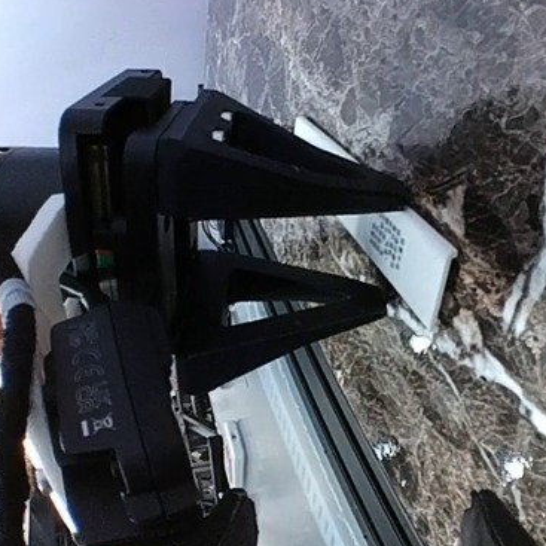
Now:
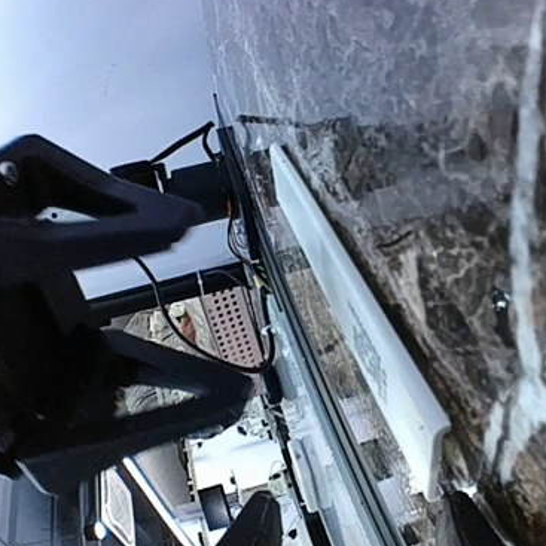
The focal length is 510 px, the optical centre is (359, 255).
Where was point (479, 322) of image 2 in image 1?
[515, 220]
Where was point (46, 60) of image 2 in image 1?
[49, 20]
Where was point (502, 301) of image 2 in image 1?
[535, 201]
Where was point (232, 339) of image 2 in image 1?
hidden
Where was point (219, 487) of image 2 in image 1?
hidden
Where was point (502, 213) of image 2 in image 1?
[543, 150]
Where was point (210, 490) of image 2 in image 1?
hidden
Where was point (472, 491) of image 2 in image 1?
[484, 359]
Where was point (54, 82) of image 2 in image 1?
[51, 43]
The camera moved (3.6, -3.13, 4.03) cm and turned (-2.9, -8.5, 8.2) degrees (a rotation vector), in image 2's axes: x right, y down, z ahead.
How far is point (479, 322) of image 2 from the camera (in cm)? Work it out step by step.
In image 1: (515, 220)
Lens distortion: too large to triangulate
Estimated depth ≈ 7.4 cm
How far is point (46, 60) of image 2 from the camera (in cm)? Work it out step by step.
In image 1: (49, 20)
Lens distortion: too large to triangulate
Estimated depth ≈ 54.9 cm
